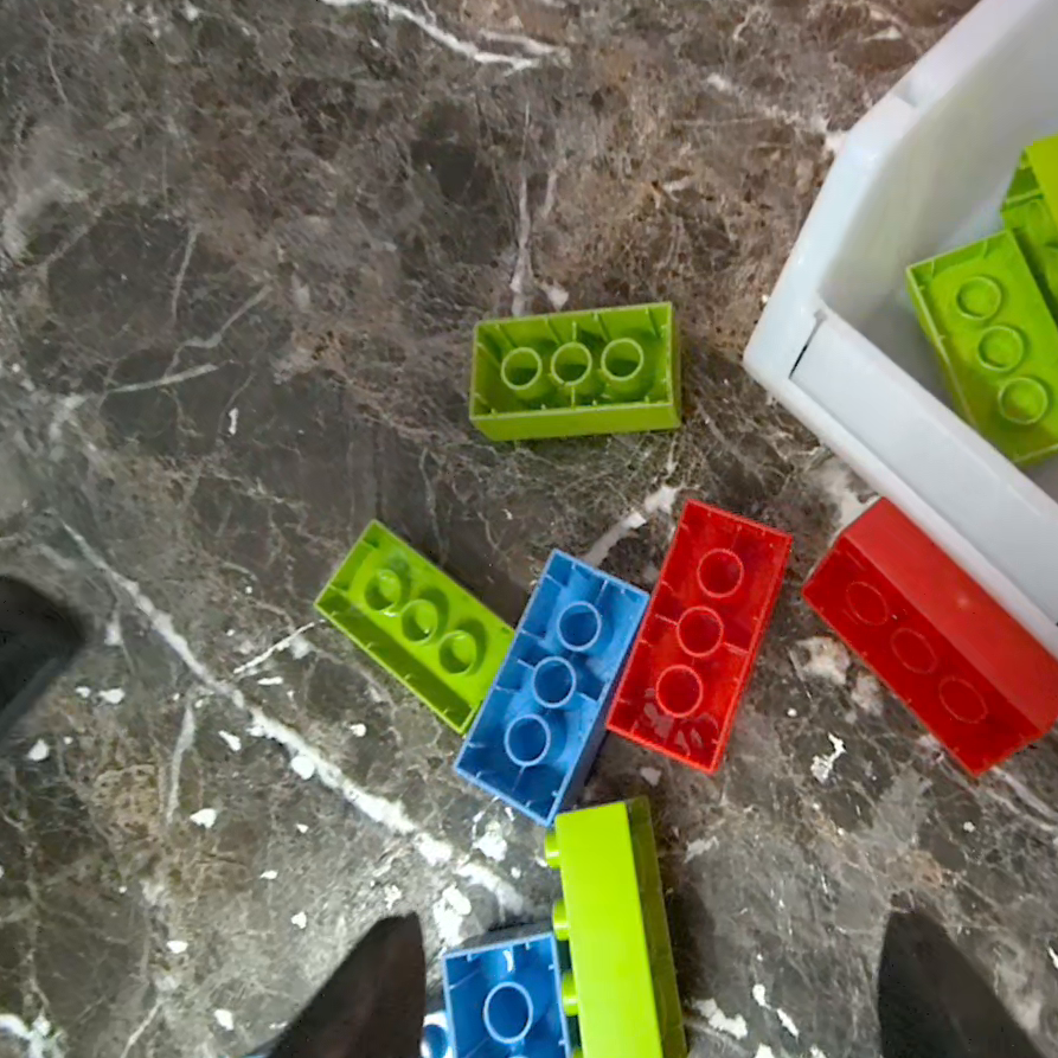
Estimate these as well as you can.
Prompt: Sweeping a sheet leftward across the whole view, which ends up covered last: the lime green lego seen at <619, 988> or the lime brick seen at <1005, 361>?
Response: The lime green lego

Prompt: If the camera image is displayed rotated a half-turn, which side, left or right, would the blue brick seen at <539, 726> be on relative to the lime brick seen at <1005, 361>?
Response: Right

